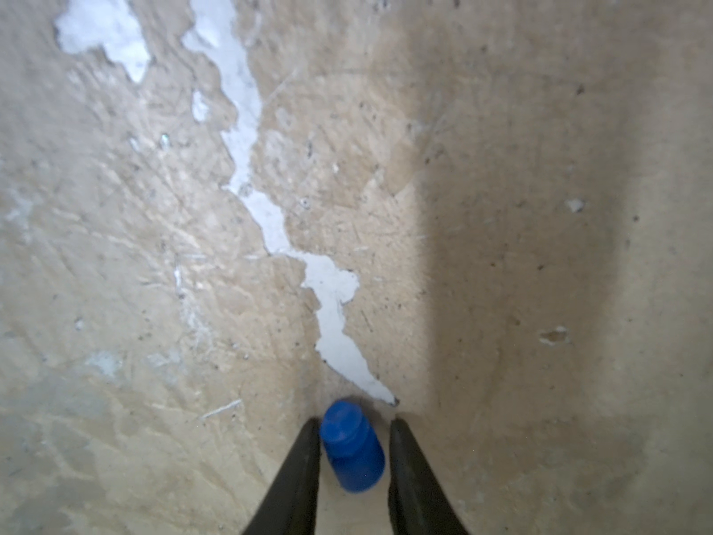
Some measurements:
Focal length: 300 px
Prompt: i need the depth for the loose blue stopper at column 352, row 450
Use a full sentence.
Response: The estimated depth of the loose blue stopper at column 352, row 450 from the camera is 83 mm.

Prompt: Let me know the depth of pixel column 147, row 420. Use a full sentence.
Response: The camera sees pixel column 147, row 420 at a depth of 88 mm.

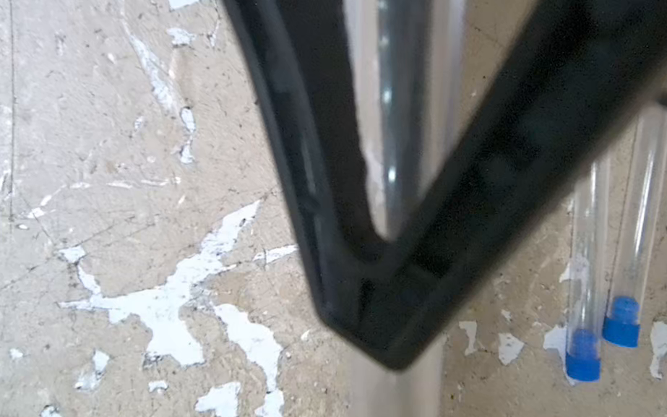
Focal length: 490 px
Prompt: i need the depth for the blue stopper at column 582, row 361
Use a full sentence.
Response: The estimated depth of the blue stopper at column 582, row 361 from the camera is 217 mm.

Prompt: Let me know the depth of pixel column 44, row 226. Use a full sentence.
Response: The camera sees pixel column 44, row 226 at a depth of 172 mm.

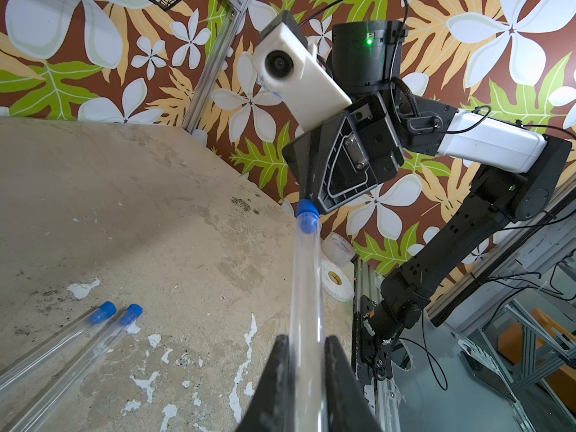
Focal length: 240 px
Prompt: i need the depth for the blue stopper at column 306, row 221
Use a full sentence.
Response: The estimated depth of the blue stopper at column 306, row 221 from the camera is 148 mm.

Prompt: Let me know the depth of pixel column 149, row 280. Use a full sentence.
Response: The camera sees pixel column 149, row 280 at a depth of 349 mm.

